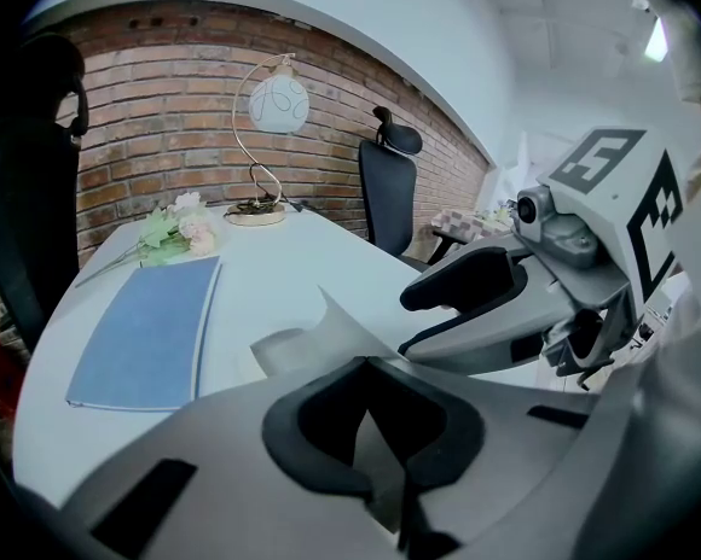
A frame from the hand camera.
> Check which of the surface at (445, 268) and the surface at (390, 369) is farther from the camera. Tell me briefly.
That would be the surface at (445, 268).
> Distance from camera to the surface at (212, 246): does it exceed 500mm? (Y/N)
N
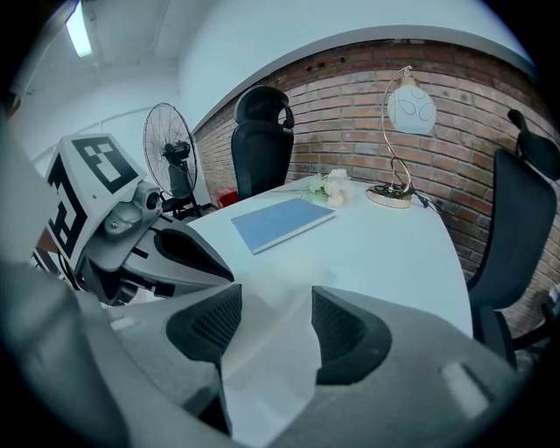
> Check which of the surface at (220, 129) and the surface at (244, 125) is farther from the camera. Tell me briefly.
That would be the surface at (220, 129).
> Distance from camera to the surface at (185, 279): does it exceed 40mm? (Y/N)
Y
